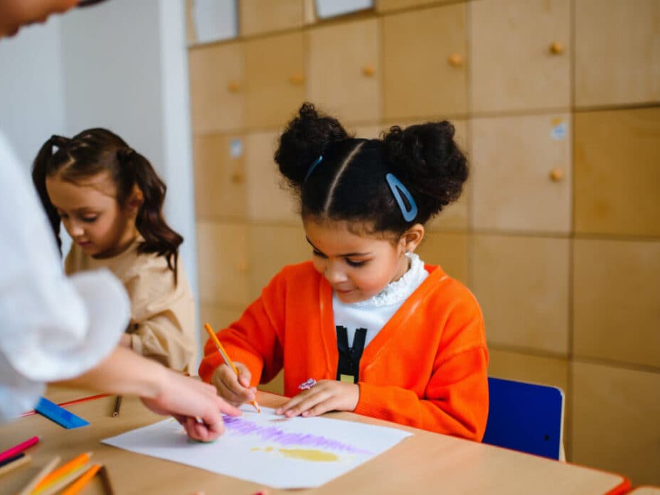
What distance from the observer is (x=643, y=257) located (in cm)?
209

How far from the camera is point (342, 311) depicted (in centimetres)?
136

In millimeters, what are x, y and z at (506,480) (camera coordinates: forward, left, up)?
(798, -199, -263)

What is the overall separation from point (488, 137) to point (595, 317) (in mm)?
672

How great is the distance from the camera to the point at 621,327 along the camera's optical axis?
2.14m

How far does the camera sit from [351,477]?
82 centimetres

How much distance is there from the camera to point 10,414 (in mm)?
739

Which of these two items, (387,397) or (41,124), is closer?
(387,397)

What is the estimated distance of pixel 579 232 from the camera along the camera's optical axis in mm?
2200

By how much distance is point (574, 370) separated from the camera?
2.24 metres

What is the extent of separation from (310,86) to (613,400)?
1601mm

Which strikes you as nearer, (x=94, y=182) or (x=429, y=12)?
(x=94, y=182)

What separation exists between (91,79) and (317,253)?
2566mm

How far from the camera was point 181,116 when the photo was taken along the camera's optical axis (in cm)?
327

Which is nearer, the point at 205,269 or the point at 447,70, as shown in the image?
the point at 447,70

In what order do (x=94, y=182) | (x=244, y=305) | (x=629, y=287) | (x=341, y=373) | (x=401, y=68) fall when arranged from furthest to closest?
(x=244, y=305)
(x=401, y=68)
(x=629, y=287)
(x=94, y=182)
(x=341, y=373)

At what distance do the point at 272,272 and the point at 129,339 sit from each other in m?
1.48

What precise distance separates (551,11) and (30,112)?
244 centimetres

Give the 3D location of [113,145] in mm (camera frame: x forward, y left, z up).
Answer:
(1798, 556, 262)

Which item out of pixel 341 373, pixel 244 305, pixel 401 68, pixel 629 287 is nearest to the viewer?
pixel 341 373

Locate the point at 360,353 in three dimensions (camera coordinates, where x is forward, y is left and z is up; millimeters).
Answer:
(1301, -57, -196)

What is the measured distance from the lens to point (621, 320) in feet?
7.02

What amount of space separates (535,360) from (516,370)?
0.08 metres
